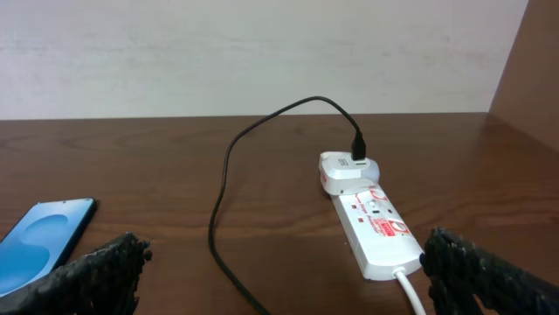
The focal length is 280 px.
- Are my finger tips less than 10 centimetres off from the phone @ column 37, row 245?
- Nope
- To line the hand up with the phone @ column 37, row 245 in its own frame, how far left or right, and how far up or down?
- Left 25.0 centimetres, down 13.4 centimetres
